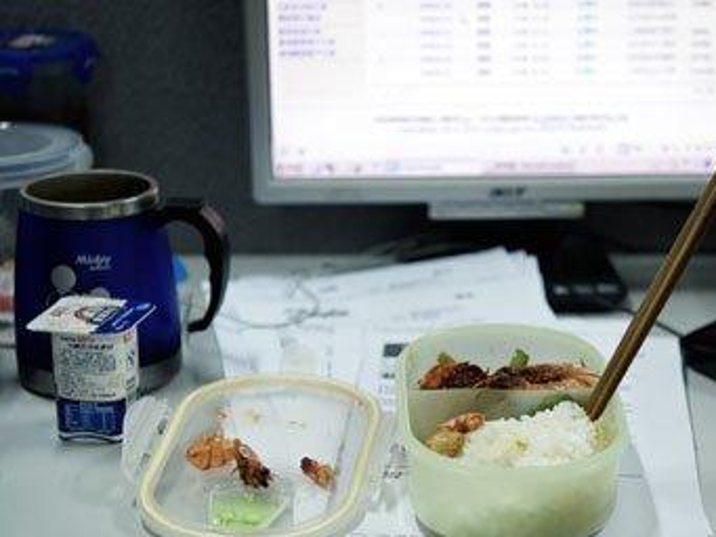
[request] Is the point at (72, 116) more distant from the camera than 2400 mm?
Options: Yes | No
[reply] No
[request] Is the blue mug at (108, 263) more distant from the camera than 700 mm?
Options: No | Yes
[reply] Yes
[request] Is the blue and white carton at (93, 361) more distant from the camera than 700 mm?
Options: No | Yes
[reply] Yes
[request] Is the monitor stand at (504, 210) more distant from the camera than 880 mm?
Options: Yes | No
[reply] Yes
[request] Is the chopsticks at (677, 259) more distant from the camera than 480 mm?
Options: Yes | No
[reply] Yes
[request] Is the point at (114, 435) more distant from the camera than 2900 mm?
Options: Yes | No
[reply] No
